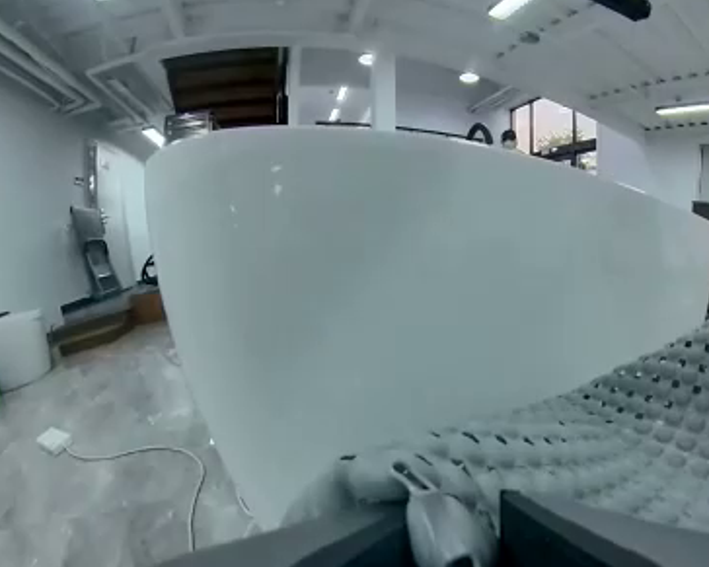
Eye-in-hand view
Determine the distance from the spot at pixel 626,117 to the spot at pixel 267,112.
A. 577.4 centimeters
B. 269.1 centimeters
A
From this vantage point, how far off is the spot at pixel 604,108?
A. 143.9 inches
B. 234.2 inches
A
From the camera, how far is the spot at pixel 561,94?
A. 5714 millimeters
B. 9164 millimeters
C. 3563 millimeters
C
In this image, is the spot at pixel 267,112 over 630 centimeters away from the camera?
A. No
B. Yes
A
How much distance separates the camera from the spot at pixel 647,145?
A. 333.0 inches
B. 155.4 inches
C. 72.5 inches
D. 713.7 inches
B
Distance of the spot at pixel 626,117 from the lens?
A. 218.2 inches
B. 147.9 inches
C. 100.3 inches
B
